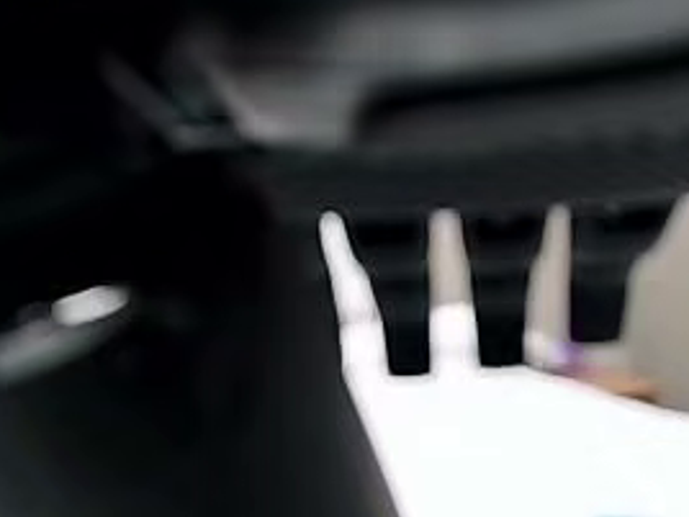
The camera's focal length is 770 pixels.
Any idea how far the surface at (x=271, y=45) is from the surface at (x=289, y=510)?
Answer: 34mm
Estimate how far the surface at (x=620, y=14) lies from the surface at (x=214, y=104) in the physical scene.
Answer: 30mm
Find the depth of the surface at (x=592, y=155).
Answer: 66mm
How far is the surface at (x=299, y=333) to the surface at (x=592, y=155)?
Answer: 29mm
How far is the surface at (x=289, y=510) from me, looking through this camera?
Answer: 61mm
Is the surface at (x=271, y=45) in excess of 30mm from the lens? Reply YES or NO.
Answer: YES
